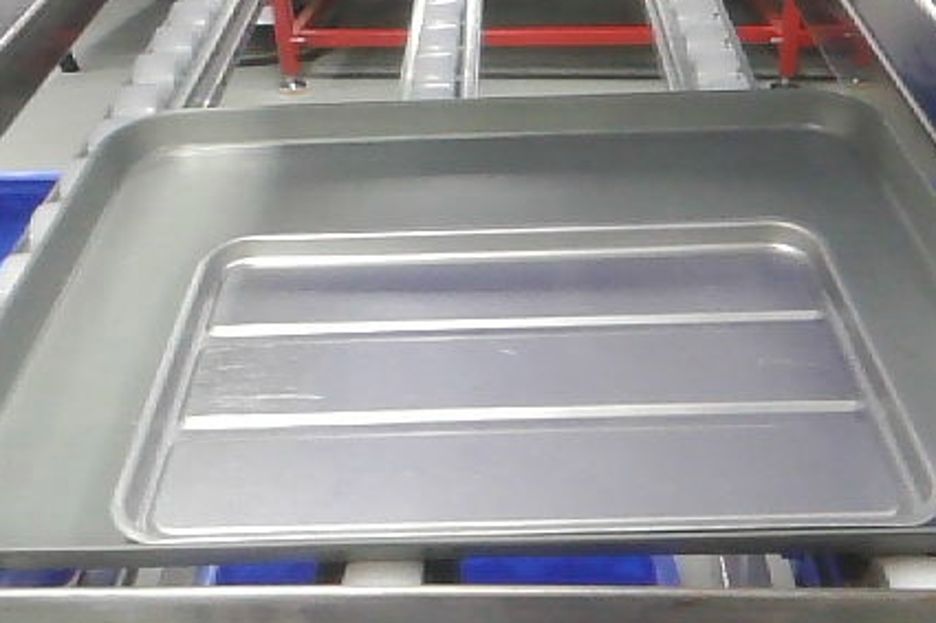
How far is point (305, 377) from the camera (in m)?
0.361
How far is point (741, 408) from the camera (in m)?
0.347
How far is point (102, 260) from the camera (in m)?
0.428
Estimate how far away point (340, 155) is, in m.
0.493
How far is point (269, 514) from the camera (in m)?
0.313
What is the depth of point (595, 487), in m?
0.320
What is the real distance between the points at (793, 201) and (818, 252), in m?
0.049
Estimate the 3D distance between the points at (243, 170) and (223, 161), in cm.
1.4
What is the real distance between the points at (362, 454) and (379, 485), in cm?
1.3
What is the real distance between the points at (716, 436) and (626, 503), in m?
0.040
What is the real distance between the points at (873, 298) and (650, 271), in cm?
8.1
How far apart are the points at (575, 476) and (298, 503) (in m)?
0.082
